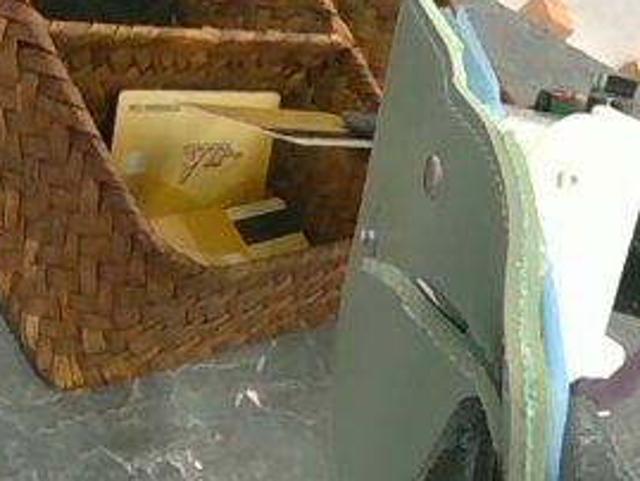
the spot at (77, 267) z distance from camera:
34 centimetres
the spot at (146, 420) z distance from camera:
38 centimetres
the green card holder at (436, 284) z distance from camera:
17 centimetres
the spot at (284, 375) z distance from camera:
43 centimetres
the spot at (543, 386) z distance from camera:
12 centimetres
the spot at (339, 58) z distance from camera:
45 centimetres
